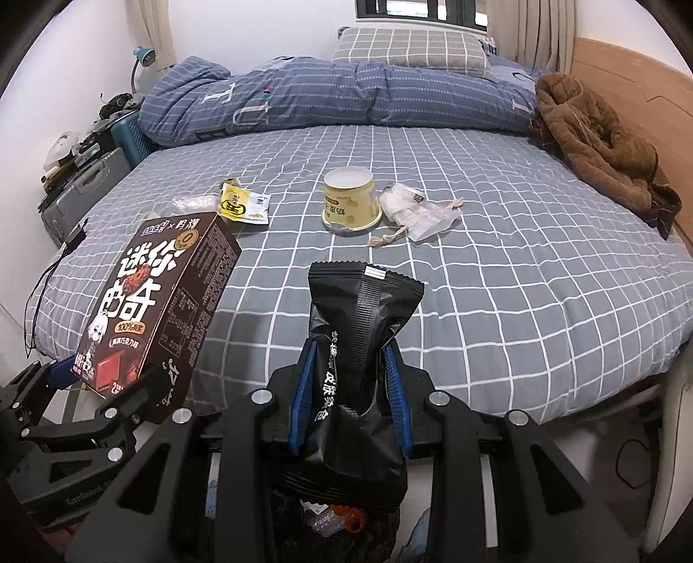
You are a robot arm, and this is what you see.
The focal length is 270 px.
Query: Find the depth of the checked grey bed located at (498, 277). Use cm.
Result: ~29cm
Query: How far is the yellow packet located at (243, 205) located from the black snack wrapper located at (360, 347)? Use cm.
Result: ~36cm
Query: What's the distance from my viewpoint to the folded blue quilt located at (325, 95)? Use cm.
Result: ~69cm
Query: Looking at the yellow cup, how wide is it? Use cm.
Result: ~7cm
